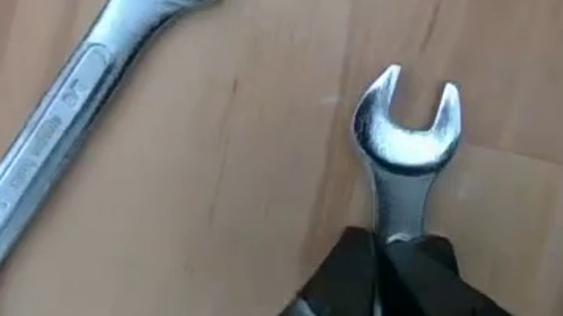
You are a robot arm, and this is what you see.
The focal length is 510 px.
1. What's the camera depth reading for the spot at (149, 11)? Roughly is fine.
9 cm.
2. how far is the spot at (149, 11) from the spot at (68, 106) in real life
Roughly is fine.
2 cm.
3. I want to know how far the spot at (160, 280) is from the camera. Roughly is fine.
10 cm.
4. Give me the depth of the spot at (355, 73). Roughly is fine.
9 cm.
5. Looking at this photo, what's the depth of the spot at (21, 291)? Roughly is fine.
10 cm.
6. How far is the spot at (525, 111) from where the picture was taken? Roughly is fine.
9 cm.
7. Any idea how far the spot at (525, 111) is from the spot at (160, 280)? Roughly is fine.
7 cm.
